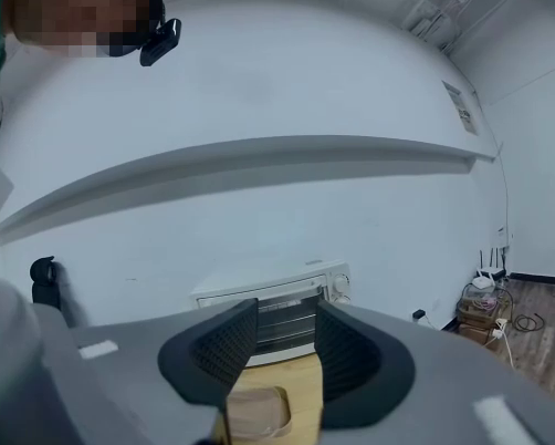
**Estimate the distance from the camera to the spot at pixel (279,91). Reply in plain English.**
Close to 65.0cm.

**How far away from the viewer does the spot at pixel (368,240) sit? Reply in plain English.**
Somewhere near 83.7cm.

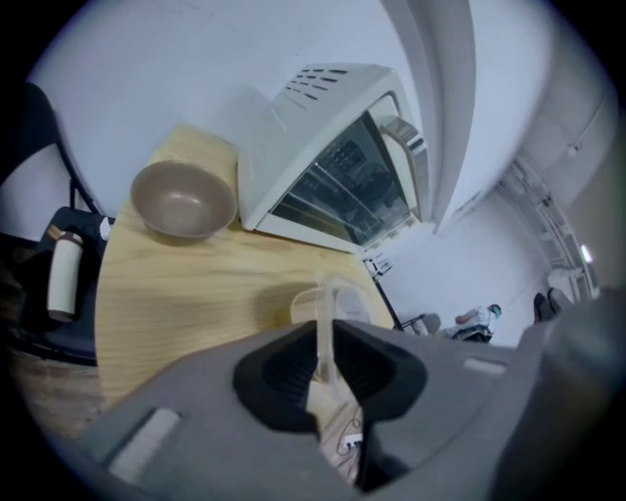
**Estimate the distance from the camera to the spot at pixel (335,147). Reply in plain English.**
Close to 14.7cm.

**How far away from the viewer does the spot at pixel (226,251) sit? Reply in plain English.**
Somewhere near 17.3cm.

